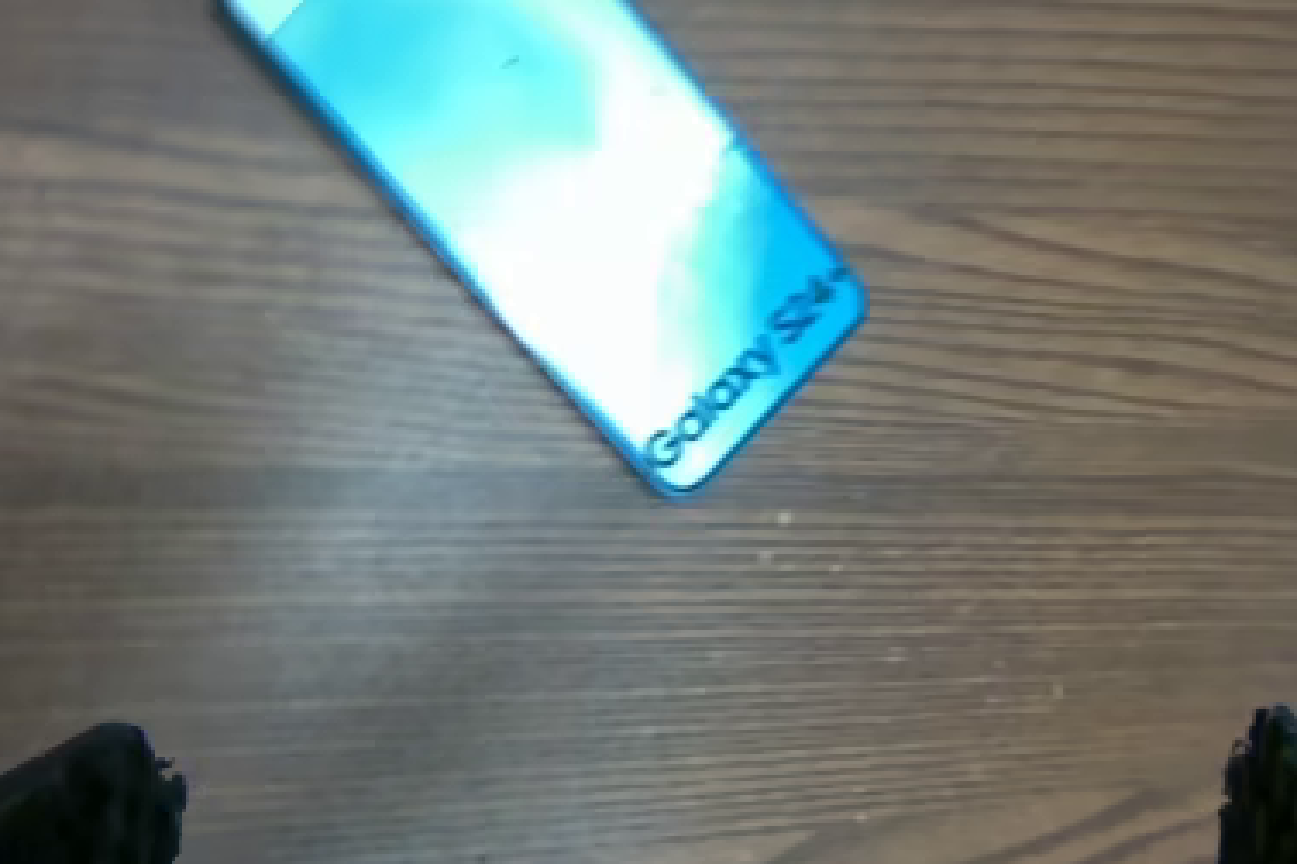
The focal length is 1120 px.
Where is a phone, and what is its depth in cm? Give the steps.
Pixel: (424, 5)
Edges: (438, 249), (665, 48)
Size in the image = √((665 - 438)² + (249 - 48)²) = 303 px
Physical size ≈ 7.4 cm
Distance = focal length · physical size / size in the image = 1120 · 7.4 / 303 = 27.4 cm
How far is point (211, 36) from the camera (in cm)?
24.5
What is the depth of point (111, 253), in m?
0.236
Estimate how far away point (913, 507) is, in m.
0.302
